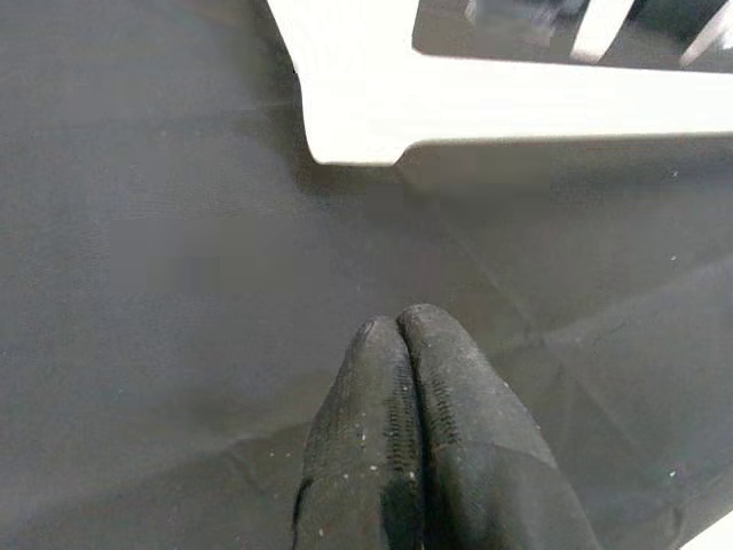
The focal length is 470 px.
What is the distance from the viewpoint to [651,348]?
0.272 metres

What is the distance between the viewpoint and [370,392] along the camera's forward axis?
0.221 feet

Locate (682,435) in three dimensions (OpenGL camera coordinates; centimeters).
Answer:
(16.3, -8.5, -24.3)

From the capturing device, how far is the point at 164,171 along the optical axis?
0.262 metres

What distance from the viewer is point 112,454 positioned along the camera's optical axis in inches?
7.26

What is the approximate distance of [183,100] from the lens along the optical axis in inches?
11.84

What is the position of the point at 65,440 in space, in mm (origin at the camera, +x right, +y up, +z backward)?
(-121, -66, -184)

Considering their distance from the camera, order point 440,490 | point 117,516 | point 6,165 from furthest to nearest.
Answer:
point 6,165 → point 117,516 → point 440,490

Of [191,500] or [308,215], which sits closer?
[191,500]

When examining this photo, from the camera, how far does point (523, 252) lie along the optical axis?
0.954 ft

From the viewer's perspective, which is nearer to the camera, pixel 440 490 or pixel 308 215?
pixel 440 490

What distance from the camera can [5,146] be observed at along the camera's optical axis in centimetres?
24.6

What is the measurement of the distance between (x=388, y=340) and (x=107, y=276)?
0.190 metres

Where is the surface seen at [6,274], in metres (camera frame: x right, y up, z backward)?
(-0.164, 0.000, -0.209)

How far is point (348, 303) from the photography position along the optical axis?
242 mm

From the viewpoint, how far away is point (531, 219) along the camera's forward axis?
1.011ft

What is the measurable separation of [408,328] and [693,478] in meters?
0.229

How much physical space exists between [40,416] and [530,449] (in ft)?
0.664

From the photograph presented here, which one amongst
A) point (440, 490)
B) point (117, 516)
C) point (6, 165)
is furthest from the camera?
point (6, 165)

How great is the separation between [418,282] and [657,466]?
0.495 ft

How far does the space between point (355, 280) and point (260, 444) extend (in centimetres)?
9.5

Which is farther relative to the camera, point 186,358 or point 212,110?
point 212,110

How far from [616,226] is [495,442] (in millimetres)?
308
